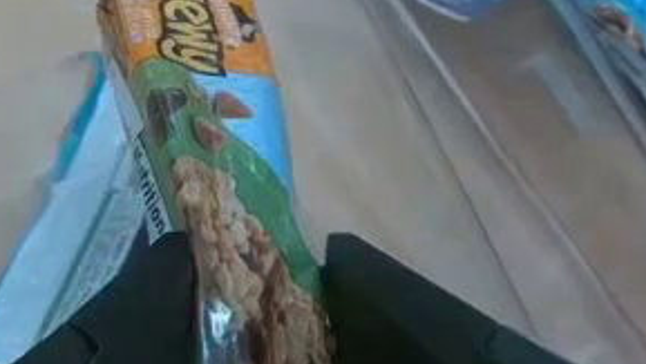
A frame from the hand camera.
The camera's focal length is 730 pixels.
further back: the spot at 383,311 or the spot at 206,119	spot at 206,119
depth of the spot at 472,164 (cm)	25.0
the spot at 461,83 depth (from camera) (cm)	25.8
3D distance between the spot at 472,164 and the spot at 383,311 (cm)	17.4
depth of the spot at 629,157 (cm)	27.0
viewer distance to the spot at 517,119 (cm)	26.0
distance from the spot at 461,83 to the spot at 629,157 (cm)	6.3
